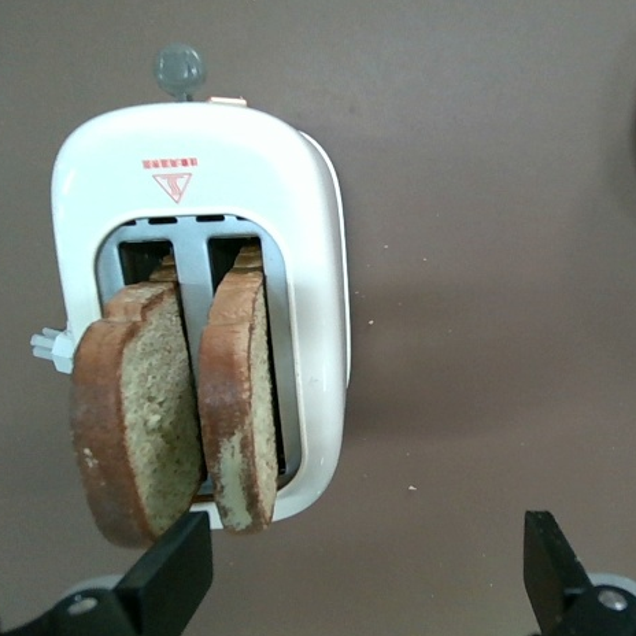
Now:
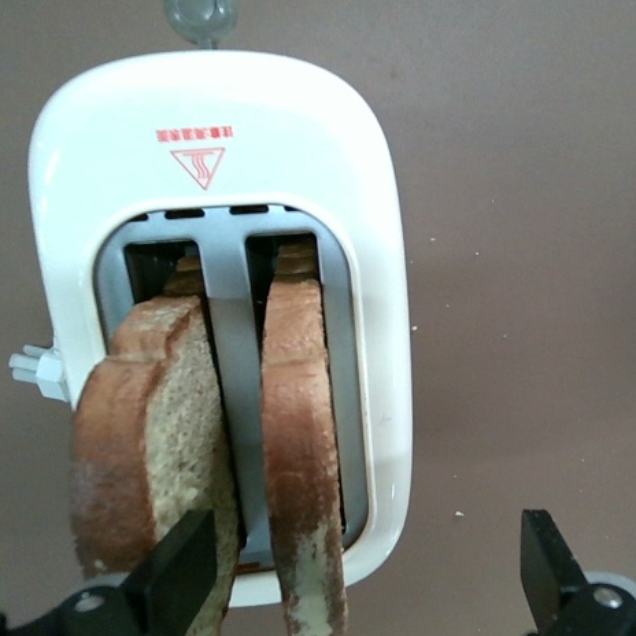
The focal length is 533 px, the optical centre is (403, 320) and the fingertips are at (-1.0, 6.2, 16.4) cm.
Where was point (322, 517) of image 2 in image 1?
[238, 426]
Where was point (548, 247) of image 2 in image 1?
[486, 255]
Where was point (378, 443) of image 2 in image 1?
[309, 400]
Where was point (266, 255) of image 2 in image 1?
[233, 254]
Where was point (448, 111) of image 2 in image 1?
[398, 140]
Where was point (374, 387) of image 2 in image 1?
[305, 354]
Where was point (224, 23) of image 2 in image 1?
[196, 82]
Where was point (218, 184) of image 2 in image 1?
[187, 199]
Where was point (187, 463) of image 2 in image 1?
[154, 398]
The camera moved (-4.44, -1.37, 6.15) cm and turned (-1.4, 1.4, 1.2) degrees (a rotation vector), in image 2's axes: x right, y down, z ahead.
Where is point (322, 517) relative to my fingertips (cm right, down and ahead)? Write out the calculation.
Same point in image 1: (238, 426)
Lens distortion: small
With the camera's turn undone = (238, 426) rotated by (1.4, -1.4, -1.2) degrees = (227, 417)
Shift in y = 417 - 517 = -100 px
Pixels from centre = 417 - 320 = 97 px
Depth = (focal length · move down - pixels from centre · move ahead) / shift = (533 · (-1.37) - 97 · 6.15) / (-100) = (-730.21 - 596.55) / (-100) = -1326.76 / (-100) = 13.3 cm
Right of the camera = (x - centre x) · depth / focal length = (322 - 403) · 13.3 / 533 = -2.0 cm
Down from the camera = (y - centre y) · depth / focal length = (517 - 320) · 13.3 / 533 = 4.9 cm
Offset = (right, down, depth) - fingertips = (-2.0, 4.9, 13.3) - (-1.0, 6.2, 16.4) = (-1.0, -1.3, -3.1) cm
Between the fingers? maybe
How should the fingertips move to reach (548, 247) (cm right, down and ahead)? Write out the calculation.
Same point in image 1: (486, 255)
Lens distortion: small
With the camera's turn undone = (486, 255) rotated by (1.4, -1.4, -1.2) degrees = (471, 240)
Shift in x = 471 - 548 = -77 px
Pixels from centre = 471 - 403 = 68 px
Depth = (focal length · move right - pixels from centre · move ahead) / shift = (533 · (-4.44) - 68 · 6.15) / (-77) = (-2366.52 - 418.2) / (-77) = -2784.72 / (-77) = 36.2 cm
Right of the camera = (x - centre x) · depth / focal length = (548 - 403) · 36.2 / 533 = 9.8 cm
Down from the camera = (y - centre y) · depth / focal length = (247 - 320) · 36.2 / 533 = -5.0 cm
Offset = (right, down, depth) - fingertips = (9.8, -5.0, 36.2) - (-1.0, 6.2, 16.4) = (10.8, -11.2, 19.8) cm
Between the fingers? no
